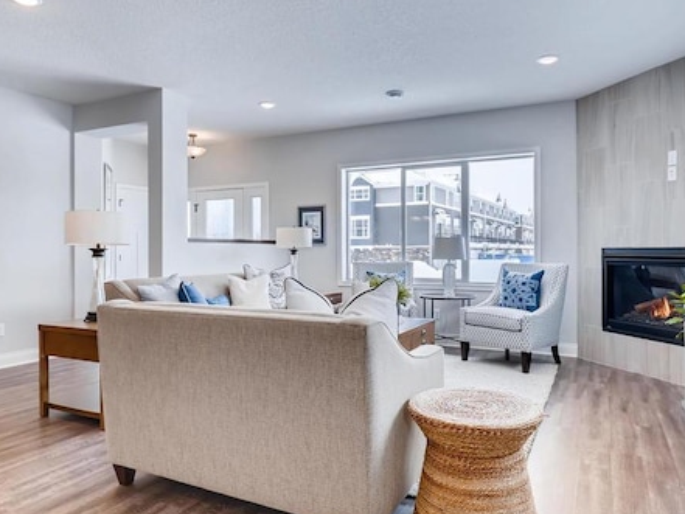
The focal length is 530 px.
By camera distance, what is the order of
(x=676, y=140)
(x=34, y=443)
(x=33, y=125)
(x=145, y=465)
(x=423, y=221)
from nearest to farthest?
(x=145, y=465), (x=34, y=443), (x=676, y=140), (x=33, y=125), (x=423, y=221)

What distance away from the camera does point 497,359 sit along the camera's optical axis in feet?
16.2

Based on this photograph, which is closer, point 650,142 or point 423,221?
point 650,142

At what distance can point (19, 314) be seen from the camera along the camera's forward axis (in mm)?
4828

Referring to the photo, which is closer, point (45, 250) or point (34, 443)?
point (34, 443)

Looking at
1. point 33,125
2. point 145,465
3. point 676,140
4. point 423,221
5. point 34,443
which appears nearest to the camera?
point 145,465

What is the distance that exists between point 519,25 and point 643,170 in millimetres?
1920

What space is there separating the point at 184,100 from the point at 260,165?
2.08 meters

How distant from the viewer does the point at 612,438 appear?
2953 mm

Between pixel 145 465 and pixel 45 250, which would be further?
pixel 45 250

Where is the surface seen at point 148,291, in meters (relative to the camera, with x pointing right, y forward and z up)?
(-1.12, 3.05, -0.20)

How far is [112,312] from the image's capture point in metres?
2.23

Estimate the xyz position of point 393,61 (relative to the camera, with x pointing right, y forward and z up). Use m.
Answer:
(0.39, 4.01, 1.49)

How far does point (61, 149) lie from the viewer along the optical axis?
5151 millimetres

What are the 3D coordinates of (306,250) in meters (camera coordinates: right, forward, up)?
(-0.45, 6.74, 0.08)

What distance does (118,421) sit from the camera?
2.28m

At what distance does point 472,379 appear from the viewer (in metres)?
4.19

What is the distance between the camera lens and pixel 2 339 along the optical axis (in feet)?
15.4

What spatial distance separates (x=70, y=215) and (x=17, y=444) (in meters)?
1.49

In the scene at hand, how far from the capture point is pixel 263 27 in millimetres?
3372

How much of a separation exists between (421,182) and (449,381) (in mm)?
2697

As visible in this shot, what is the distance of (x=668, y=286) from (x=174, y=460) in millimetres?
4057

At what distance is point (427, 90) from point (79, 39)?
283 centimetres
